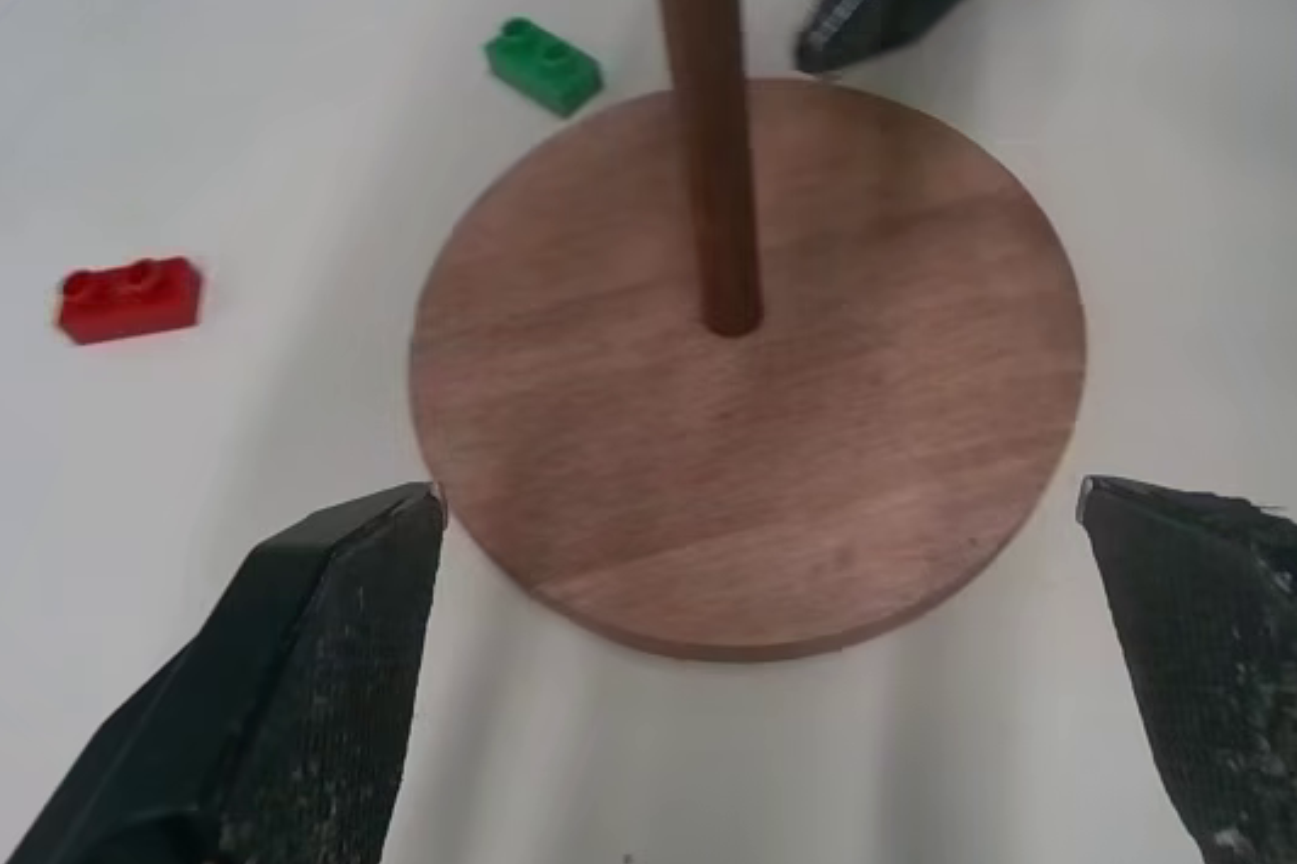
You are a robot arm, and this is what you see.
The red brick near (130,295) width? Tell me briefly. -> 1.7 centimetres or so.
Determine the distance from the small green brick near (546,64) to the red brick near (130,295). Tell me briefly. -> The distance is about 11.8 centimetres.
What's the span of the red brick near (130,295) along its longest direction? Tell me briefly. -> Maybe 3.5 centimetres.
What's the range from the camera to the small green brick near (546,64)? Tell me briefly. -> 25.0 centimetres from the camera.
